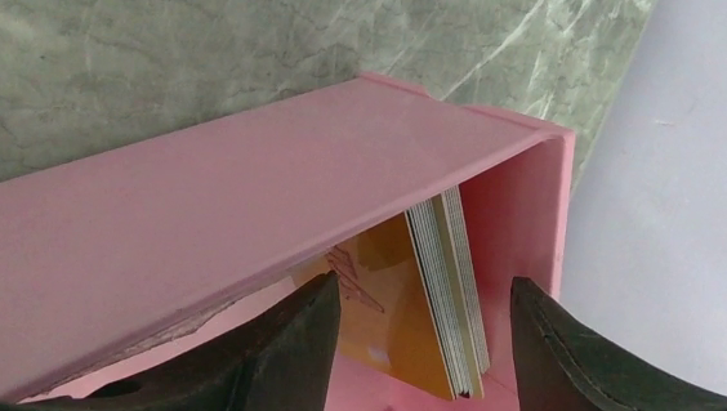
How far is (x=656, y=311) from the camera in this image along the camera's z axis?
12.07 inches

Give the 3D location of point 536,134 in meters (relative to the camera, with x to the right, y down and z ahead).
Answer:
(0.040, -0.016, 0.124)

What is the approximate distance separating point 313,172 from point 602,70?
20.6 centimetres

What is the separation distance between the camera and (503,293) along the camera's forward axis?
15.0 centimetres

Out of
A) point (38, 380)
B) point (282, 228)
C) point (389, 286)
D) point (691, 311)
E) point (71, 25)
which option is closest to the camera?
point (38, 380)

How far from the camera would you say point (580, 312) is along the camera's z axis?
0.340 m

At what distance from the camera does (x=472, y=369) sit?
15.5cm

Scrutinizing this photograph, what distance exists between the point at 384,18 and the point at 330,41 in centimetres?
2.1

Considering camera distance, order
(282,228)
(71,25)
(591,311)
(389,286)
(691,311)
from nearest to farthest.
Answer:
(282,228) < (71,25) < (389,286) < (691,311) < (591,311)

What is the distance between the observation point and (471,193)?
0.481ft

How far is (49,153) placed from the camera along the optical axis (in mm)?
131

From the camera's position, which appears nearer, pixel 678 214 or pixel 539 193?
pixel 539 193

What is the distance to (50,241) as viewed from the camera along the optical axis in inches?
4.10

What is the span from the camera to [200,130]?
0.145 metres

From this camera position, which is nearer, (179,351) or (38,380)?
(38,380)

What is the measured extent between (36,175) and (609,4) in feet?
0.772

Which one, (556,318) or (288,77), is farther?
(288,77)

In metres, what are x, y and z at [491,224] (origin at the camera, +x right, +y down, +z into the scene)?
(0.034, 0.005, 0.144)

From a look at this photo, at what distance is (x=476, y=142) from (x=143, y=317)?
7.5 cm

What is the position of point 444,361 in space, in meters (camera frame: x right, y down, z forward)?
(0.022, 0.042, 0.149)

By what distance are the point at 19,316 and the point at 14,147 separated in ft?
0.178

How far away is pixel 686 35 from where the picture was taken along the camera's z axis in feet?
1.034

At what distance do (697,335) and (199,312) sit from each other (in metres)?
0.298
